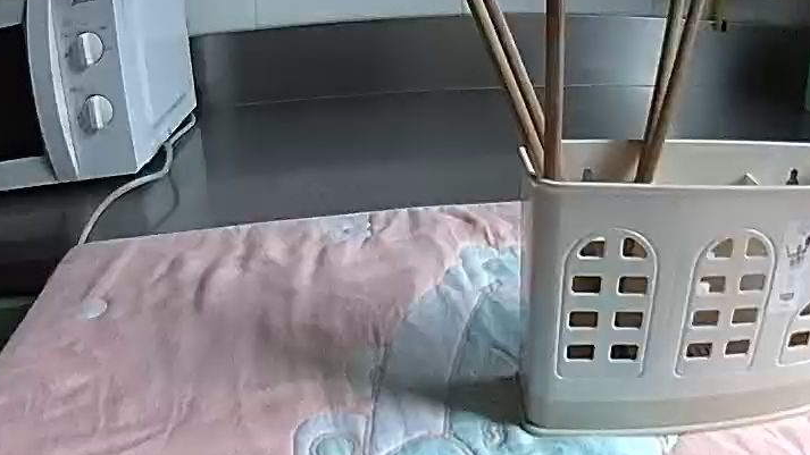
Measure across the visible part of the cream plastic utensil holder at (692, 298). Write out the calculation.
True span ~ 15.5 cm
Edge pixels: (696, 141), (699, 428)
Apparent span = sqrt((699 - 696)**2 + (428 - 141)**2) = 287 px
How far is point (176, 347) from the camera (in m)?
0.439
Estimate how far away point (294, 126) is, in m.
0.925
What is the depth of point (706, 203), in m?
0.300
